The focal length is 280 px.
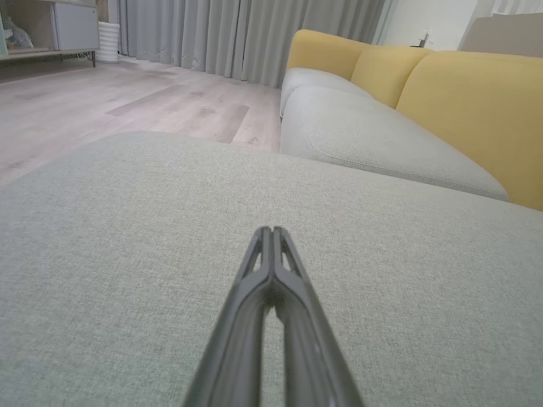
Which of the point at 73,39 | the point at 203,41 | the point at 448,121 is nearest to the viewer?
the point at 448,121

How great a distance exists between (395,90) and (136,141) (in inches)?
64.02

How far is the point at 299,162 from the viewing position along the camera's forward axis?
0.443 m

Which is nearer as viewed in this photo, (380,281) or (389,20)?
(380,281)

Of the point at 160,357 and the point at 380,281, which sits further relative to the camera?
the point at 380,281

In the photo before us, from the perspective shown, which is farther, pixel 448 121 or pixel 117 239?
pixel 448 121

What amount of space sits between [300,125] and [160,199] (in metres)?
0.678

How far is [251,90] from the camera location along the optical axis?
307.1 cm

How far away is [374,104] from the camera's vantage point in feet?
4.232

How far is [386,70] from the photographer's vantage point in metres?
1.790

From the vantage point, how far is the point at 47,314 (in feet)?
0.527

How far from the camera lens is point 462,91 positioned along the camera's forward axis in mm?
1037

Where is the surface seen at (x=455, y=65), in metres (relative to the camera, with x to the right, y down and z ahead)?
(0.755, -0.566, 1.126)

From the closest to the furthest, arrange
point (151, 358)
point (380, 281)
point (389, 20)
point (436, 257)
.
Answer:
point (151, 358) → point (380, 281) → point (436, 257) → point (389, 20)

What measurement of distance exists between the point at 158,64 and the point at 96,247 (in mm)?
3837

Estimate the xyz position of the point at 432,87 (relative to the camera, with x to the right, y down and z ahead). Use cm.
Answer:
(73.0, -52.9, 125.3)

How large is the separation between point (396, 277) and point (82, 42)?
2949mm

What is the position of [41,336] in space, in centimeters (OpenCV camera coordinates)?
(-13.3, 7.7, 15.0)

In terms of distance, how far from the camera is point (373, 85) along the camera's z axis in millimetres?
1971

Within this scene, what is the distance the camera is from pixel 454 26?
5.563ft

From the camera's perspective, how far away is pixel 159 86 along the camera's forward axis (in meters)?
2.362

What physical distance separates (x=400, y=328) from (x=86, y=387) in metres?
0.200
